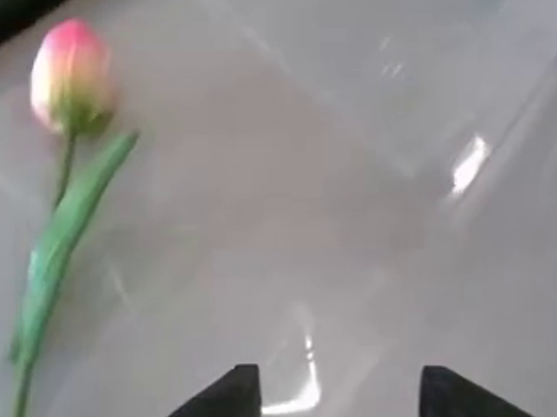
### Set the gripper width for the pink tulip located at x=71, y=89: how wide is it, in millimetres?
28

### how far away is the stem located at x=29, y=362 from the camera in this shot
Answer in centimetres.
21.0

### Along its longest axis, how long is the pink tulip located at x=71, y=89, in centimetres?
4.6

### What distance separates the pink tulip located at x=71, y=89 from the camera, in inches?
8.7

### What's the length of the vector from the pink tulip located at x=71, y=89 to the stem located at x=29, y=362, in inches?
4.1

